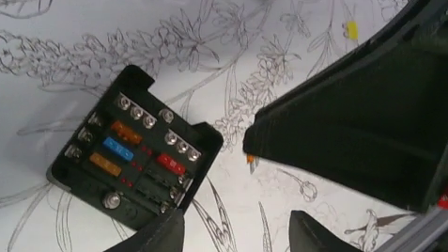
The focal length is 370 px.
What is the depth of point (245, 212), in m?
0.32
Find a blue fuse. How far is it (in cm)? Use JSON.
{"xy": [115, 147], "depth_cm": 22.5}
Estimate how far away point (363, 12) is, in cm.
42.9
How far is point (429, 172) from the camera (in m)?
0.14
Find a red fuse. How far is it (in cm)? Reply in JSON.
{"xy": [163, 159], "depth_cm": 24.2}
